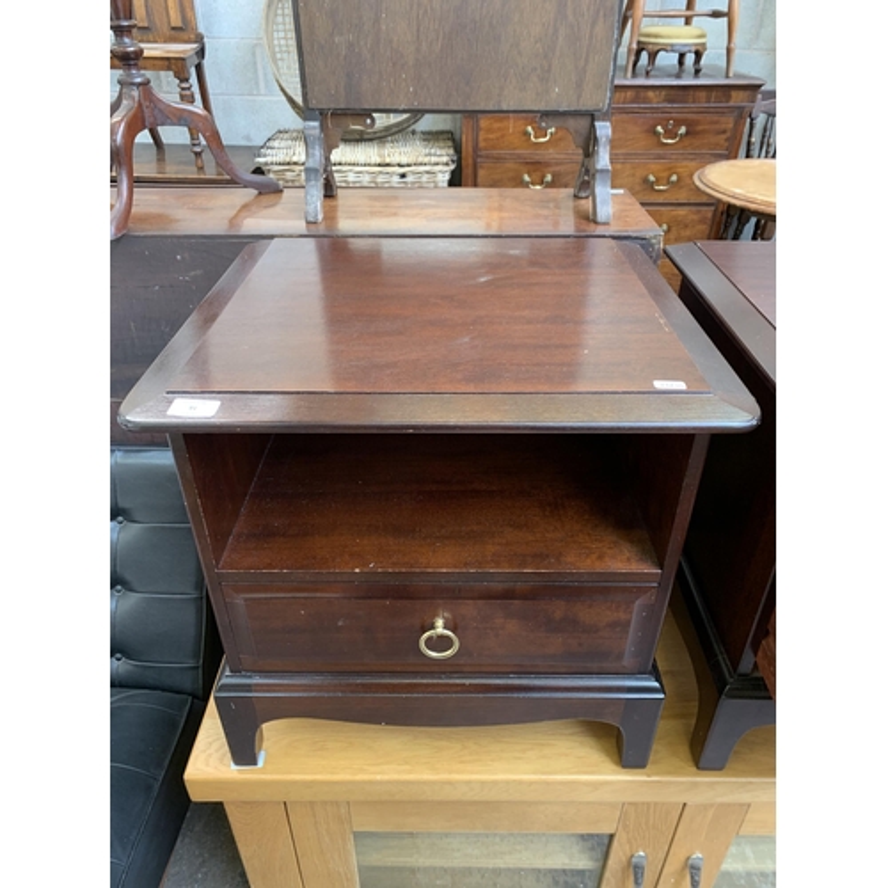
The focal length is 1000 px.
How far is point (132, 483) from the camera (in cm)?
126.0
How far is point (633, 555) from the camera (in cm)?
93.9
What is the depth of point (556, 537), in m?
0.960
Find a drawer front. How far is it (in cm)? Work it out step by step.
Position in the image: (460, 610)
Opposite edges: (233, 624), (652, 627)
Apparent size = √((652 − 233)² + (627 − 624)²) = 419 px
True size ≈ 40.3 cm
Distance = focal length × true size / apparent size = 1000 × 40.3 / 419 = 96.2 cm
